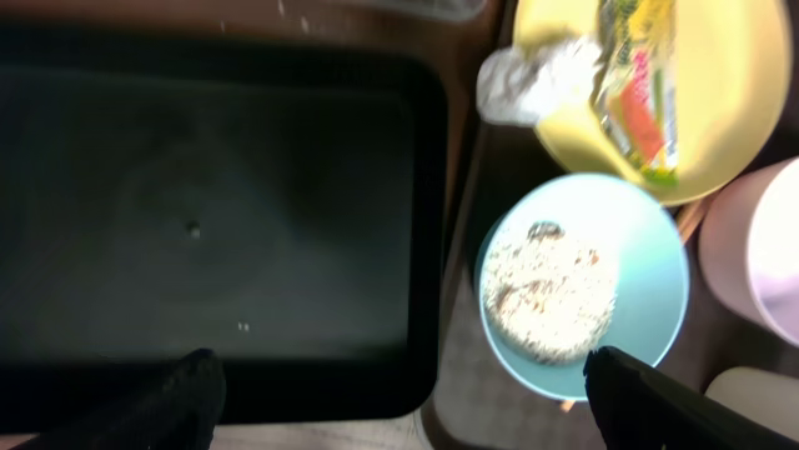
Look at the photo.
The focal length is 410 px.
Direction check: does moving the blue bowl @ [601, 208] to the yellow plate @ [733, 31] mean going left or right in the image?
right
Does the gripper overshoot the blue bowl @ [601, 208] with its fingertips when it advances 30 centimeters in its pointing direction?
Yep
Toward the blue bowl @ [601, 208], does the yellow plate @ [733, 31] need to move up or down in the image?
down
